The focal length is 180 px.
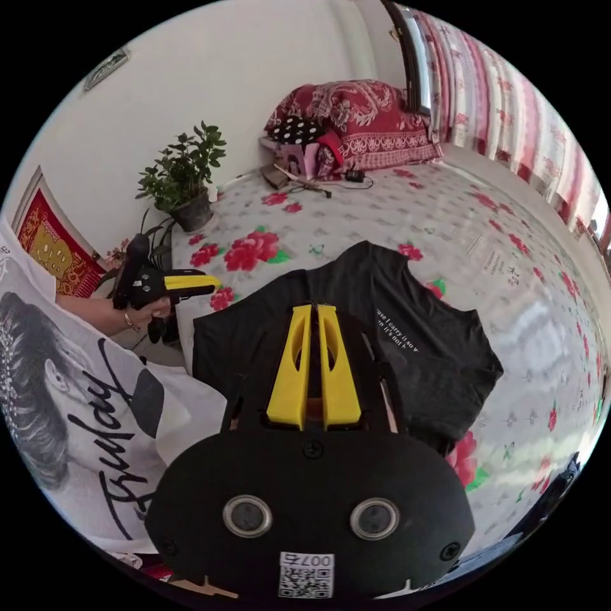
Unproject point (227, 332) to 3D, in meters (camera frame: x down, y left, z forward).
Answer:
(0.051, 0.205, 0.434)

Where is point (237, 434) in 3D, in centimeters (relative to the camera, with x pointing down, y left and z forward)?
(4.0, 2.3, 4.8)

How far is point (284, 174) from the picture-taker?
84.1cm

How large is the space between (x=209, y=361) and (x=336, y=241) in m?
0.523

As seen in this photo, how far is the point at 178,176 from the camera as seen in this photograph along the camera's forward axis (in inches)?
21.44

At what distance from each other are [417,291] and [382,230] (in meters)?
0.284

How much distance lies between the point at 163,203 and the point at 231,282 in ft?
1.757

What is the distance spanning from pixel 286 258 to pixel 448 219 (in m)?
0.735

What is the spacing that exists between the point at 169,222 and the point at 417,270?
4.789 ft

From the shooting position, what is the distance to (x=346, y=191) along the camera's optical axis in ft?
2.449

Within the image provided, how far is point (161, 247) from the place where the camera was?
0.818 meters

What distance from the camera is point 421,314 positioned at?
38.8 centimetres

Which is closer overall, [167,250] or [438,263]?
[438,263]

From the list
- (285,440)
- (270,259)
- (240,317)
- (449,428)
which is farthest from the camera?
(270,259)

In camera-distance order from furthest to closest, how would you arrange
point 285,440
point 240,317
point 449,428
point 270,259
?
point 270,259, point 240,317, point 449,428, point 285,440

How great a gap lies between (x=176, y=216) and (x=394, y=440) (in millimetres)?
998

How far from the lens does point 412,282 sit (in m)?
0.438

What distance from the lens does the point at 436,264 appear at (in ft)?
1.525

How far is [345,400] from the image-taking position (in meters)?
0.063

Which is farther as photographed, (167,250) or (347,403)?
(167,250)

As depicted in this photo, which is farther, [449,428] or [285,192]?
[285,192]

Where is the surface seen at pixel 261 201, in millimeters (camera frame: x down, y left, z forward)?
(-574, 232, 802)

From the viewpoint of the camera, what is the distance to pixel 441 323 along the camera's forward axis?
369 mm
